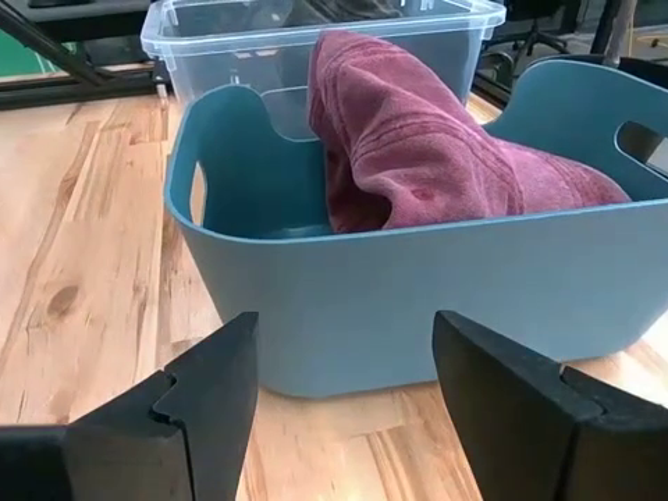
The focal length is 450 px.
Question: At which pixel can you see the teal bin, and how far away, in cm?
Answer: 415,306, 18.7 centimeters

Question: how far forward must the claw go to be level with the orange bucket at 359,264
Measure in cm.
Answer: I can't see the orange bucket here.

